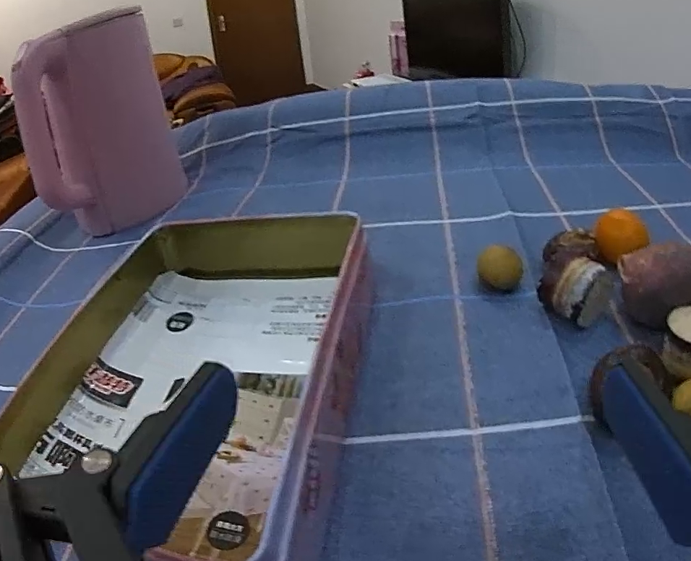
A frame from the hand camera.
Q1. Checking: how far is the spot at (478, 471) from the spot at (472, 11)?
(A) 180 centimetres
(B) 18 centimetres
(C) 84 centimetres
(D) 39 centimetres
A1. A

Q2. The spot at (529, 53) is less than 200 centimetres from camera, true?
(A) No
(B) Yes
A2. B

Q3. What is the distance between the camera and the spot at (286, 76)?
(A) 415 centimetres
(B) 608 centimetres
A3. A

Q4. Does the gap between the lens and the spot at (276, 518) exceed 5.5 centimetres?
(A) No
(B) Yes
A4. B

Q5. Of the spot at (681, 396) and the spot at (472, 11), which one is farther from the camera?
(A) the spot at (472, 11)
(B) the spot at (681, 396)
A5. A

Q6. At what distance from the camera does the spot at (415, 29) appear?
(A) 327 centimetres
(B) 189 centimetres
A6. B

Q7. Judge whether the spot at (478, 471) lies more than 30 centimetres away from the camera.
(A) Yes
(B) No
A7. B

